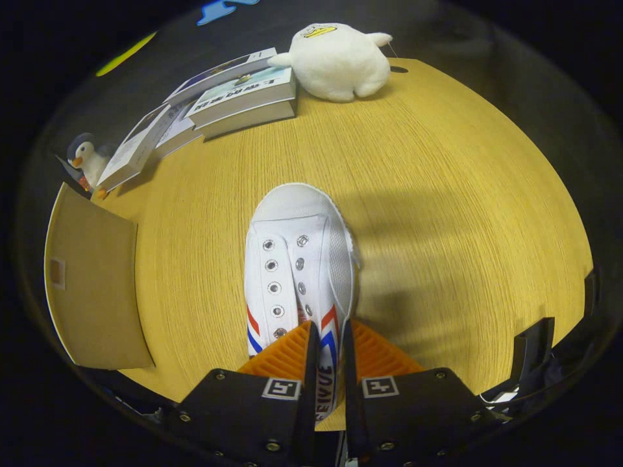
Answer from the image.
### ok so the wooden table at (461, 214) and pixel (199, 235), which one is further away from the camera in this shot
My answer is pixel (199, 235).

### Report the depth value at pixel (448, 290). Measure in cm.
15.6 cm or so.

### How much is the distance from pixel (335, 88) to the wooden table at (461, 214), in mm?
Best guess: 265 mm.

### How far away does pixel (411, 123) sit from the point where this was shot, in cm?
Somewhere near 22.9 cm.

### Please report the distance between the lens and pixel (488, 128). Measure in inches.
Close to 8.0 in.

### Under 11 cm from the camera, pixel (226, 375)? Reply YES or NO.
YES

